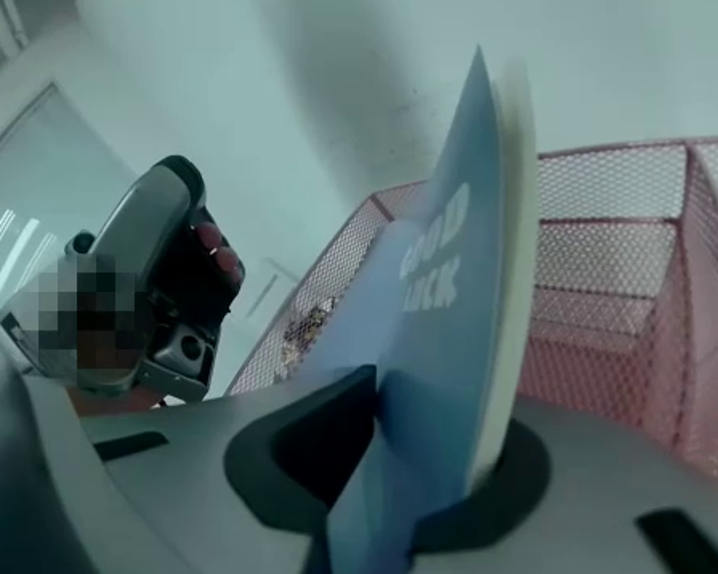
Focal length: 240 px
which is deeper pixel <246, 82> or pixel <411, 127>
(a) pixel <411, 127> (b) pixel <246, 82>
b
which is deeper pixel <375, 125> or pixel <193, 79>
(a) pixel <193, 79> (b) pixel <375, 125>
a
which is deeper pixel <225, 157> or pixel <271, 100>
(a) pixel <225, 157> (b) pixel <271, 100>
a
